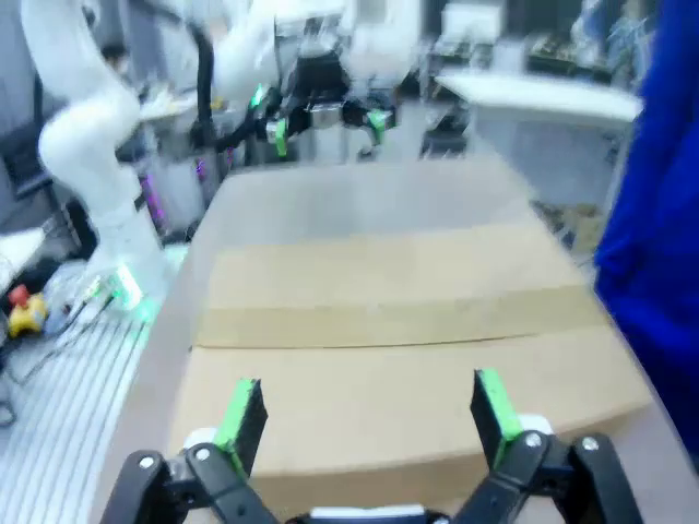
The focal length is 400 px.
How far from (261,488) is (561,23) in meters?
5.569

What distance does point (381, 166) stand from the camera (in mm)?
818

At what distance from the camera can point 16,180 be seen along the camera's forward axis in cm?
152.4

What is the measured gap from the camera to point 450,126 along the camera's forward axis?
212.5 cm

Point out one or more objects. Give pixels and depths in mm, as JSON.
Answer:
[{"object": "box", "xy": [393, 361], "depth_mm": 276}]

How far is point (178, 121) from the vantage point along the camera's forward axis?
1963 millimetres

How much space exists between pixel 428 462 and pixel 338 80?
0.381m

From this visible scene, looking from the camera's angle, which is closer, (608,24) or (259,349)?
(259,349)

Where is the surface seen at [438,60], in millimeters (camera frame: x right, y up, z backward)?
(1103, 2635, -4419)

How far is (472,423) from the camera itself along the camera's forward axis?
0.232m

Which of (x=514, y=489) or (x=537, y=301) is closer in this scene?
(x=514, y=489)

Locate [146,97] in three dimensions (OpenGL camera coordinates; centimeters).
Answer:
(-135.0, 114.1, -220.7)

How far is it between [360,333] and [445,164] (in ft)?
2.022

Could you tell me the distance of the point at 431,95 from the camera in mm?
3864

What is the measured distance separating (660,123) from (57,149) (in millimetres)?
795

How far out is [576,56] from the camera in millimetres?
3842

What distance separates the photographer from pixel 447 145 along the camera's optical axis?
7.190 feet

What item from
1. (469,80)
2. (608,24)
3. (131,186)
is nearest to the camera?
(131,186)
